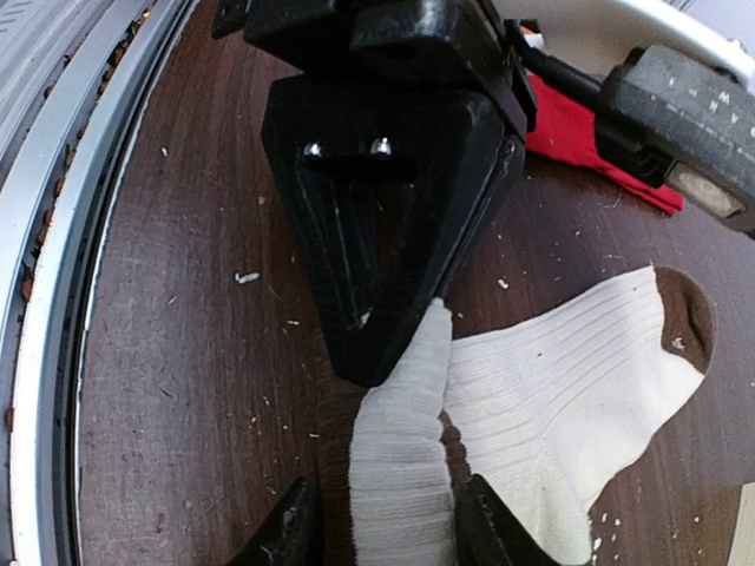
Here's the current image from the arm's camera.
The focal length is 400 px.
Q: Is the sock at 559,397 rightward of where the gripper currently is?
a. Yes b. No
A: a. Yes
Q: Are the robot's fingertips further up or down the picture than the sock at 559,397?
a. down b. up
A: a. down
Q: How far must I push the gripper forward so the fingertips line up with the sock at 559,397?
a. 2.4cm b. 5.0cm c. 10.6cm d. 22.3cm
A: b. 5.0cm
